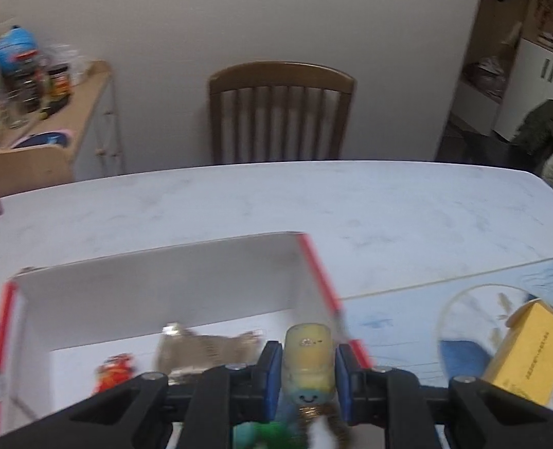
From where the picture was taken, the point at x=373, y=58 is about 122.3 centimetres away.
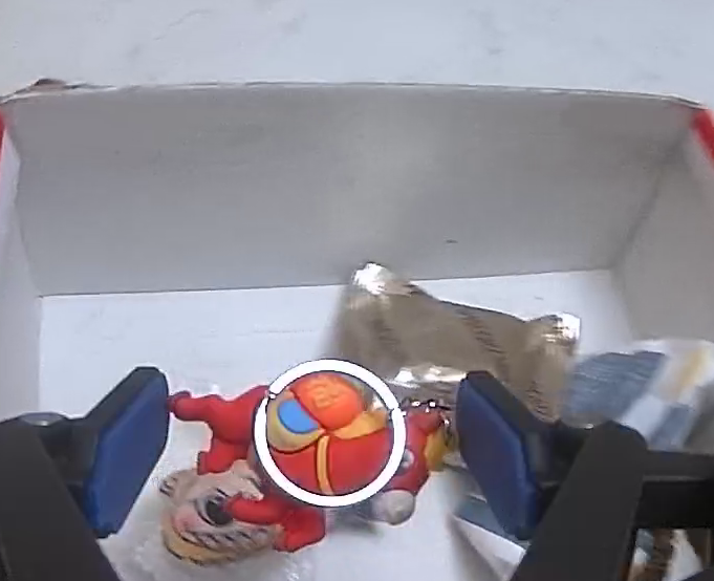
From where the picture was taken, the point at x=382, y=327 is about 30.4 centimetres away.
